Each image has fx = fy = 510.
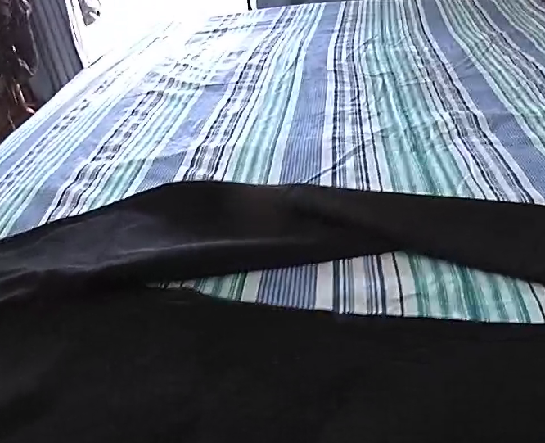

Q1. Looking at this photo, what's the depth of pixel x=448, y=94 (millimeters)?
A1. 863

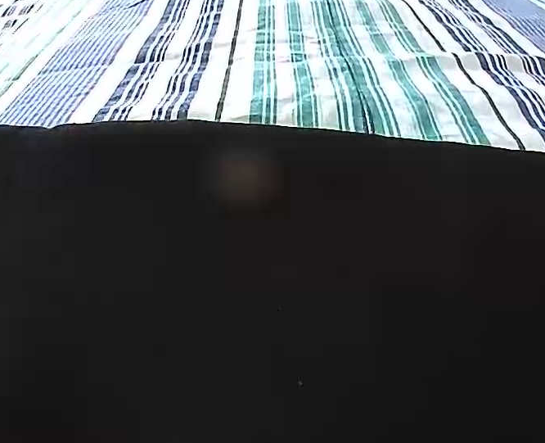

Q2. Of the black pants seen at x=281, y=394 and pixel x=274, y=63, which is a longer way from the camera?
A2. pixel x=274, y=63

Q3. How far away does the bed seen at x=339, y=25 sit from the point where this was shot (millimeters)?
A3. 310

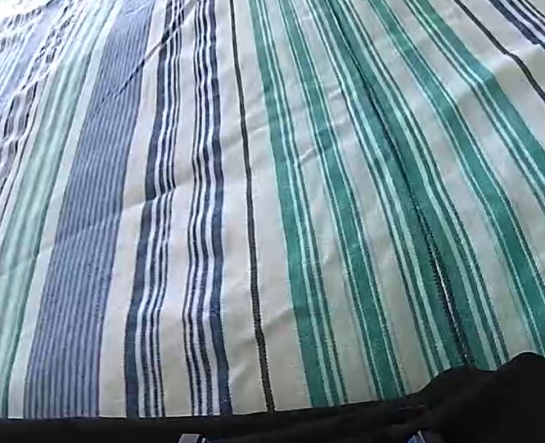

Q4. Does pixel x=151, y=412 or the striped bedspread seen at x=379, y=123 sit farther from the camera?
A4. striped bedspread seen at x=379, y=123

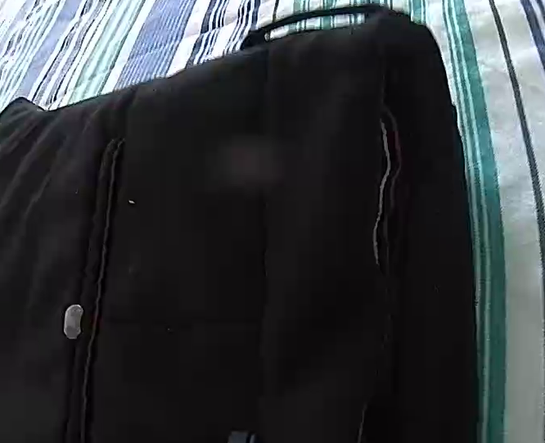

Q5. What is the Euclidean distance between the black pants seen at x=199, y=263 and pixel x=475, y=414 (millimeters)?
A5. 87

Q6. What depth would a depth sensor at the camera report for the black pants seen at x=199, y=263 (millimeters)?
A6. 143

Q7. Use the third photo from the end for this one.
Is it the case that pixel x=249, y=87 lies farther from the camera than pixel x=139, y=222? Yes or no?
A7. yes

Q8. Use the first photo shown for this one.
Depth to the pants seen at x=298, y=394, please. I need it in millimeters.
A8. 347

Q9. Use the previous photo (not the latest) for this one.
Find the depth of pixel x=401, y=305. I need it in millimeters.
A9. 143

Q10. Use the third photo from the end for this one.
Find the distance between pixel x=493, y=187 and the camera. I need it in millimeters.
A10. 154

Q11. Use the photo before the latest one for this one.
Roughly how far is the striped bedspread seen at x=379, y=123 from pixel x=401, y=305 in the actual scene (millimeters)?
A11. 83

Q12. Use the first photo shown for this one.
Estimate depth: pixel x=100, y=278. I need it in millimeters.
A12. 468

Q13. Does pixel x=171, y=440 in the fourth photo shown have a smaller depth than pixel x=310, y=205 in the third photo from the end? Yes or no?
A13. yes

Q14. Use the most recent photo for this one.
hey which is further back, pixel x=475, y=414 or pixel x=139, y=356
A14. pixel x=139, y=356

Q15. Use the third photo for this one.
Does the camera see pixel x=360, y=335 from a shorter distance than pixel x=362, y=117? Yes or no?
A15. yes

